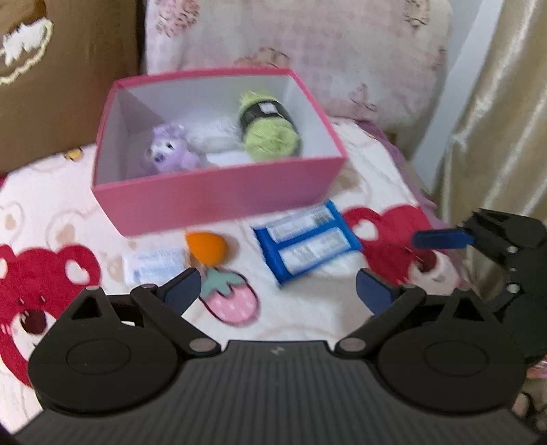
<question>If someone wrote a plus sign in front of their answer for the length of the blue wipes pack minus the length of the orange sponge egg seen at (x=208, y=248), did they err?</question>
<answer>no</answer>
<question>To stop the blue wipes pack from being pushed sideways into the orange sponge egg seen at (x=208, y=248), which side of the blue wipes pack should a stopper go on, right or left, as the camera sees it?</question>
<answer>left</answer>
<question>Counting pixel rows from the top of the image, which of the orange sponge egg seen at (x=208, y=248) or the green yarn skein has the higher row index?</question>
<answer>the orange sponge egg</answer>
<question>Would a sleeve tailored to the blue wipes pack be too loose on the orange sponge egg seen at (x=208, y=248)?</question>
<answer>yes</answer>
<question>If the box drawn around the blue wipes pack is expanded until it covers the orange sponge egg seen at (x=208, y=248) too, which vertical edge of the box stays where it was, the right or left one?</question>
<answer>right</answer>
